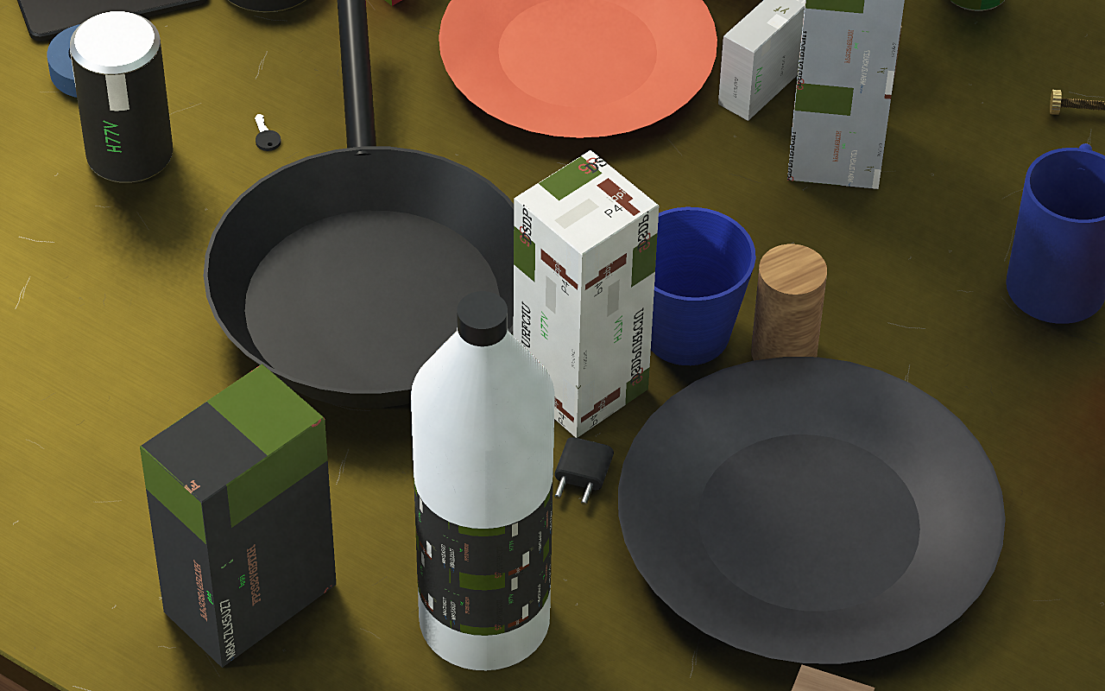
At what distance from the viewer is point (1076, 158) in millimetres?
2159

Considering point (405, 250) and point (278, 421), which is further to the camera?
point (405, 250)

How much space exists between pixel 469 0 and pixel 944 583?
65.6 centimetres

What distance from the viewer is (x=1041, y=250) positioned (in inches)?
84.29

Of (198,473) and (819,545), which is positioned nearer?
(198,473)

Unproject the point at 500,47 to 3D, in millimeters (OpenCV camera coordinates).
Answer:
(-41, -235, 2365)

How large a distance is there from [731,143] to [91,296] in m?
0.502

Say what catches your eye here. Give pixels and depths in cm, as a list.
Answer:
- key [266, 136]: 229.8 cm
- pan [357, 255]: 221.8 cm

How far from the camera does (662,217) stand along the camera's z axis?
213.8cm

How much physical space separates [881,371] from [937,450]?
73mm

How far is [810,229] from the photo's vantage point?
224.7 centimetres

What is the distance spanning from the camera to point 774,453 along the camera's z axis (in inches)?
82.71

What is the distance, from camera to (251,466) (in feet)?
6.117

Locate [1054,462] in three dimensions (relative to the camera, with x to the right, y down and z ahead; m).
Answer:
(0.352, 0.082, 2.104)

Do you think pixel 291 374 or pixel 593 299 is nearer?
pixel 593 299

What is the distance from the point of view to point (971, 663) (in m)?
1.992

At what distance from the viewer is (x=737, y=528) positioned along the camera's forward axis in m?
2.058

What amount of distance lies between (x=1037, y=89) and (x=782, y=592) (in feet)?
1.767
